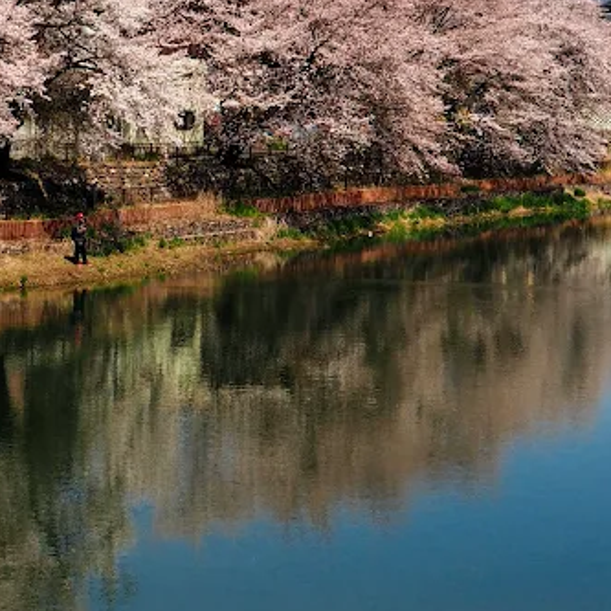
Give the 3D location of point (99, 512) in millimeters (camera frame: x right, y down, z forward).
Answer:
(-2516, 2533, 16763)

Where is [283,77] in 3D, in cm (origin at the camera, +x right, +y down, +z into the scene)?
(-73, -758, 4512)

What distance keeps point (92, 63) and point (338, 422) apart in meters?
19.3

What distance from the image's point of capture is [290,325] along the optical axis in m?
30.1

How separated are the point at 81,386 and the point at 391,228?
2695 centimetres

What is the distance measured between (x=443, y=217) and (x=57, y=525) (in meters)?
38.1

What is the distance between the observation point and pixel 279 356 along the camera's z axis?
1047 inches

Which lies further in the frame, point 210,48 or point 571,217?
point 571,217

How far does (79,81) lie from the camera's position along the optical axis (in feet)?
123

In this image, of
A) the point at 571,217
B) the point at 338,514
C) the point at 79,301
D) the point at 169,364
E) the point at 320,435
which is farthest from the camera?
the point at 571,217

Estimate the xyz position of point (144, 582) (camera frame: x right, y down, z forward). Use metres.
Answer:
(-1.71, 2.92, 14.51)

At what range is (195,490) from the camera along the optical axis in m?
17.7

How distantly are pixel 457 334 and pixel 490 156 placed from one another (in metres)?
33.6

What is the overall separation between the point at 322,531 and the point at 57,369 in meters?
9.71

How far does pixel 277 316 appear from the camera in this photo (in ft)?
103

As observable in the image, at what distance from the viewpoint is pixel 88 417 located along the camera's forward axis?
70.2ft

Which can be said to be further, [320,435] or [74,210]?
[74,210]

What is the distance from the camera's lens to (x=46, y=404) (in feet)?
72.4

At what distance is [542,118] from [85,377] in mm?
39028

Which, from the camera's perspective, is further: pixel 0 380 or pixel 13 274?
pixel 13 274

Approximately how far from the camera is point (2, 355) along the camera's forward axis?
83.5 feet

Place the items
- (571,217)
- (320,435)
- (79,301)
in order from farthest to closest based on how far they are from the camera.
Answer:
(571,217) > (79,301) > (320,435)

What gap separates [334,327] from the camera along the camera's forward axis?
1178 inches
